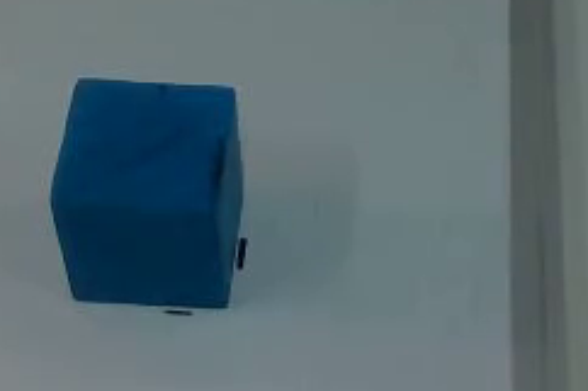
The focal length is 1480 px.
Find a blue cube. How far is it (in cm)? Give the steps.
Location: (154, 190)
Edges: (143, 305), (155, 84)
Size in the image = sqrt((155 - 143)^2 + (305 - 84)^2) = 221 px
Actual size: about 6.9 cm
Distance from the camera = focal length * actual size / size in the image = 1480 * 6.9 / 221 = 46.2 cm
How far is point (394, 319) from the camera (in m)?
0.460
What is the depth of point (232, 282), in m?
0.468
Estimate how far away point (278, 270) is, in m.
0.472
